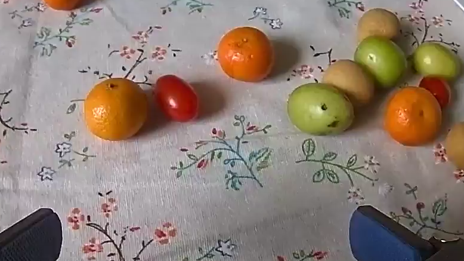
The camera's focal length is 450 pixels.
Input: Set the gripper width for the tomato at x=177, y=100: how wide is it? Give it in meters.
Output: approx. 0.020 m
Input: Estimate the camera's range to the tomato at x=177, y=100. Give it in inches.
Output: approx. 9.4 in
